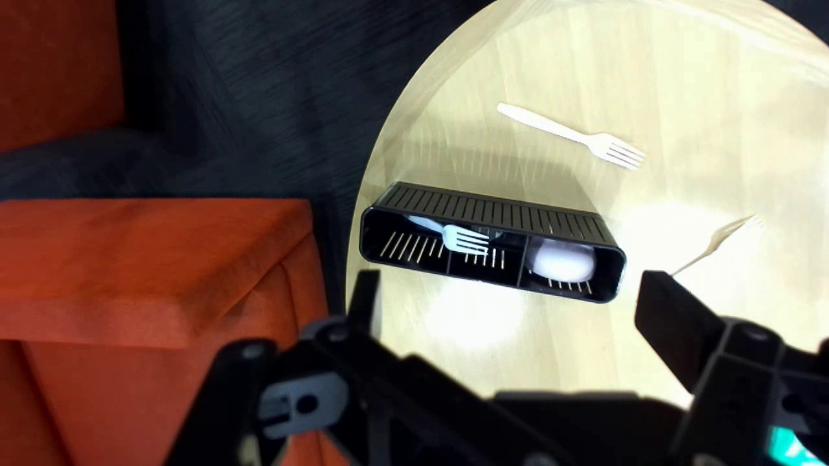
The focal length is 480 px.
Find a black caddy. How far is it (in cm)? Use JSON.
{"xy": [491, 206], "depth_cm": 51.8}
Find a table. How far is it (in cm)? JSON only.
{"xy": [687, 71], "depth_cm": 46.9}
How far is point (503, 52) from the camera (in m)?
0.496
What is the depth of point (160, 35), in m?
1.139
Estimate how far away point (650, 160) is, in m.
0.507
